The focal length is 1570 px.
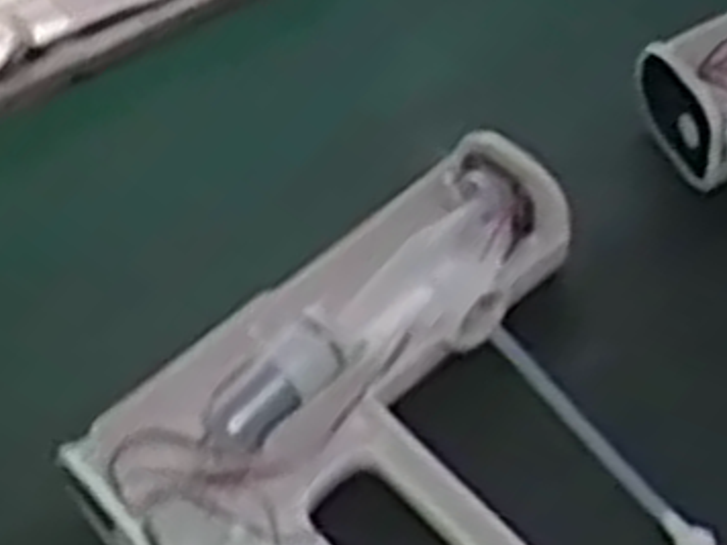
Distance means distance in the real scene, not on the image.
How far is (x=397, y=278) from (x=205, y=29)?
20.8 centimetres

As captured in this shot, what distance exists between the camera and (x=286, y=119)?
0.795 metres

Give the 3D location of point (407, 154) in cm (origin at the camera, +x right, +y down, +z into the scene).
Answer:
(2.3, -6.1, 82.5)

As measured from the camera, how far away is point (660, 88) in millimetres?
632

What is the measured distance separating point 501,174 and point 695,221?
8.8cm

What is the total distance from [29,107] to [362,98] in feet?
0.555

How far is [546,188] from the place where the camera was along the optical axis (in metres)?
0.606

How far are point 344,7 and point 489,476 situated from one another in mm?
288

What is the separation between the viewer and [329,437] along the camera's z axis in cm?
56.8

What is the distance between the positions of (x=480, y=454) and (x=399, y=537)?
61 mm

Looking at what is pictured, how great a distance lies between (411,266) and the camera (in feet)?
2.019

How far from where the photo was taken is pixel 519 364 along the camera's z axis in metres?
0.582

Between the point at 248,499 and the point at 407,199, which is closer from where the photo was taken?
the point at 248,499

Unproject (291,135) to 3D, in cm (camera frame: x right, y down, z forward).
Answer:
(-3.6, -6.8, 79.6)

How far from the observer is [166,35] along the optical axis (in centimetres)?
75.5

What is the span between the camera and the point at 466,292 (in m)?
0.588

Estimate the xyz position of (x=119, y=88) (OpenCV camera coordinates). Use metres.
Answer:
(-0.113, -0.085, 0.746)

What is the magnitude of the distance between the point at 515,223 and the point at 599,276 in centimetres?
4.6

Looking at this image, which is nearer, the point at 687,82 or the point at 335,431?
the point at 335,431

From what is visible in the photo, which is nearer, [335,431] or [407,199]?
[335,431]

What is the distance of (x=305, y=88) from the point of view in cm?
79.0
